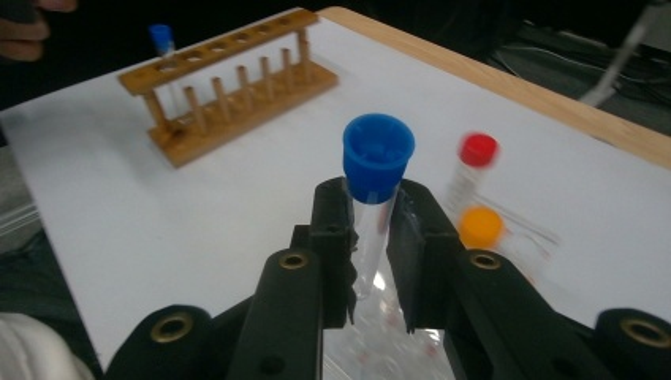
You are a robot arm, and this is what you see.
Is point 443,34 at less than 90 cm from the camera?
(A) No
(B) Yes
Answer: A
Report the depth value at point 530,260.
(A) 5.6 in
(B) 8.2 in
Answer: B
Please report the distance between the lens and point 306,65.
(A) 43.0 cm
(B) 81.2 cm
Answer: A
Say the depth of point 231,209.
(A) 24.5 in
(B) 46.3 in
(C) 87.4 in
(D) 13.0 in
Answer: D
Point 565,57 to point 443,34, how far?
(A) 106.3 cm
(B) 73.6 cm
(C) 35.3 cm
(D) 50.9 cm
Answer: B
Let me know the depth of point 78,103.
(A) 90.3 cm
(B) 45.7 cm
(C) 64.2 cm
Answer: B
